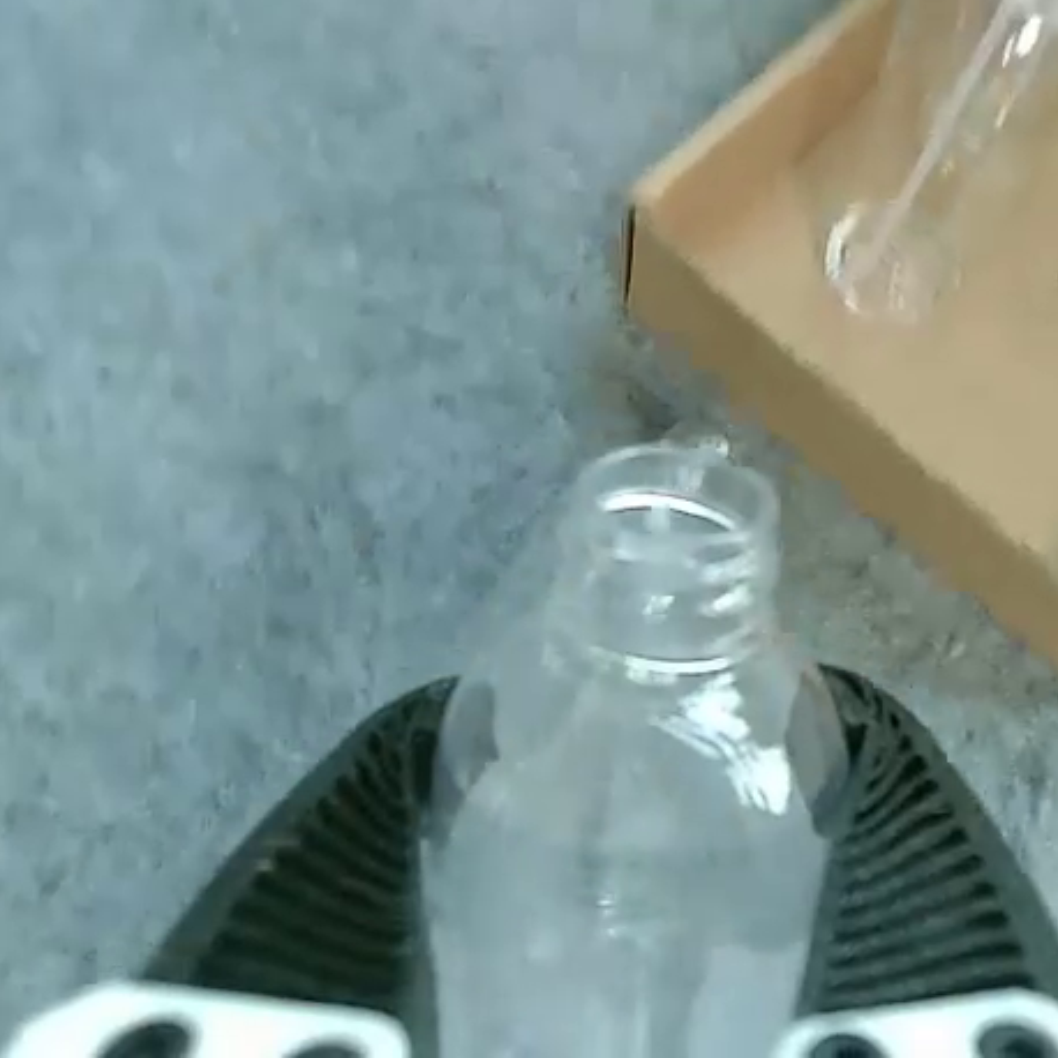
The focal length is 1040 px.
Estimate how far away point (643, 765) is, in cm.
11.9
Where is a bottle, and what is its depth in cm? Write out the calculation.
Position in the image: (643, 751)
Edges: (437, 750), (846, 750)
Apparent size = 846 - 437 = 409 px
True size ≈ 4.5 cm
Depth = focal length * true size / apparent size = 1040 * 4.5 / 409 = 11.4 cm
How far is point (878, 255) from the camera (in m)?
0.281
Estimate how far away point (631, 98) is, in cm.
29.5
